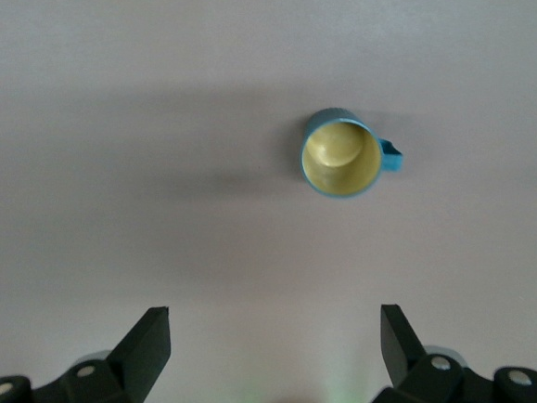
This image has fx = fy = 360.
TCP to the cup along tool axis - 291 mm.
L/R offset to the cup - Right: 71 mm.
tool-frame up/down offset to the cup - Up: 56 mm.
